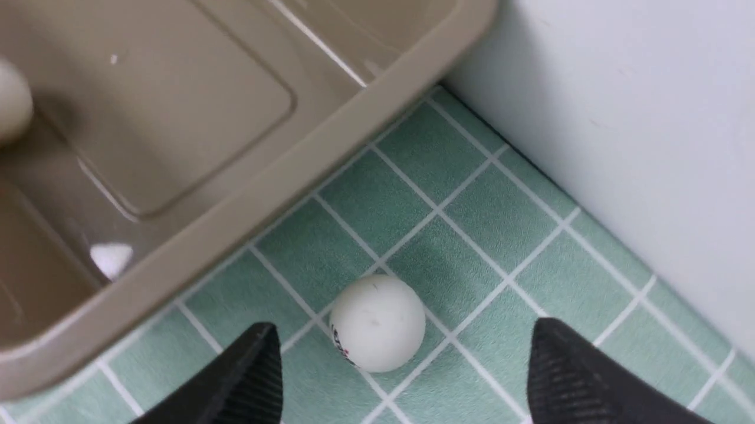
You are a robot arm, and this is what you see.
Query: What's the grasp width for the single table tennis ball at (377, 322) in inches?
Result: 1.5 in
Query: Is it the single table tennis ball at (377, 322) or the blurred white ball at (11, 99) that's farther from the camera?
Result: The blurred white ball
